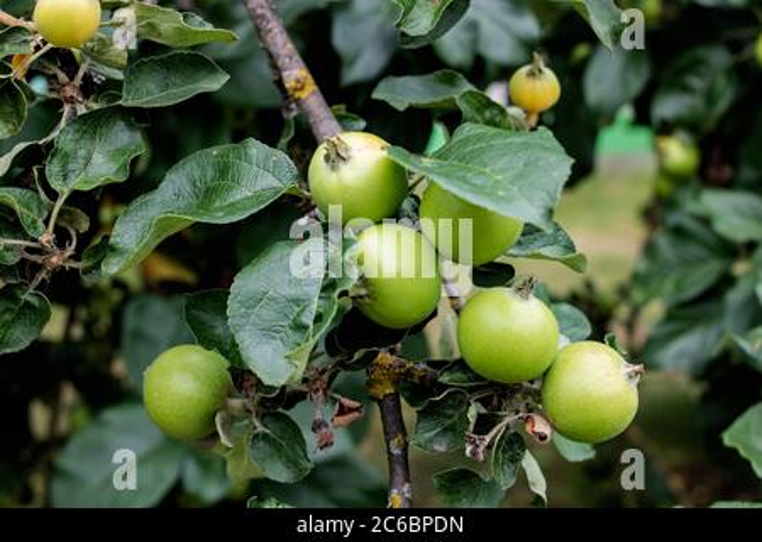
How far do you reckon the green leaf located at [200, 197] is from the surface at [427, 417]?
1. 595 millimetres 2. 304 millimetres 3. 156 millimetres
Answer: 3
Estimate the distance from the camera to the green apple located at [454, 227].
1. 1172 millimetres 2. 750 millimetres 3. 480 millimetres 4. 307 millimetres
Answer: 2
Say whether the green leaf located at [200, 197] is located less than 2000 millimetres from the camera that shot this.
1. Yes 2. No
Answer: 1
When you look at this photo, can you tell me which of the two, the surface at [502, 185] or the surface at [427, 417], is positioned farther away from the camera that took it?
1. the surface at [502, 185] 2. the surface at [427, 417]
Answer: 2
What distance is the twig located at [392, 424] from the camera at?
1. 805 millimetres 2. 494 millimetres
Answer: 1
